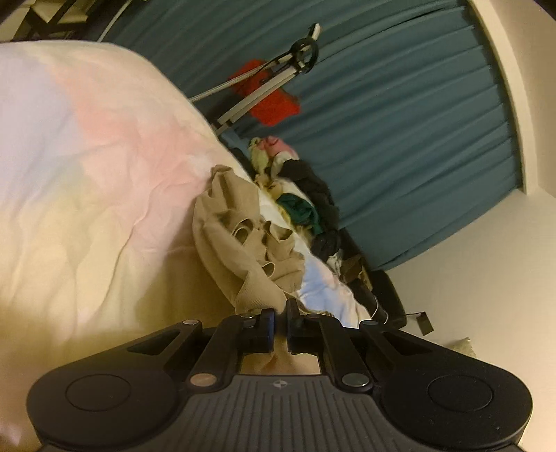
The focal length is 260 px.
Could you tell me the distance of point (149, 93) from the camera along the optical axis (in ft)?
1.207

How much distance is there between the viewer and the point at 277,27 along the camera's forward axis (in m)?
1.083

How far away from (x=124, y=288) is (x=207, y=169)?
290 mm

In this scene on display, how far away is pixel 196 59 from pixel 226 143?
1.939ft

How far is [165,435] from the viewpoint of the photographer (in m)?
0.039

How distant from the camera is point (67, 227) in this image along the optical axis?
171 millimetres

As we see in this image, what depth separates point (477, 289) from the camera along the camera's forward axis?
1.455m

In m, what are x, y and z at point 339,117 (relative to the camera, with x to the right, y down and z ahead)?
(0.358, -0.757, 1.422)

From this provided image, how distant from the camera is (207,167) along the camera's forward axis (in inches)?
17.40

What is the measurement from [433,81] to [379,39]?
456mm

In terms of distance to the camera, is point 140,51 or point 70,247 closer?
point 70,247

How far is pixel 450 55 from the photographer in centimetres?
109.3

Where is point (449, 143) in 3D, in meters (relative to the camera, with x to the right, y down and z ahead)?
(1.206, -0.706, 1.467)

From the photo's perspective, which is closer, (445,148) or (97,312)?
(97,312)

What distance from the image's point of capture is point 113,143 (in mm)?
260

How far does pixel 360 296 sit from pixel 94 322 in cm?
132.7

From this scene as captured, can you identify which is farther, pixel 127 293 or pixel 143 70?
pixel 143 70
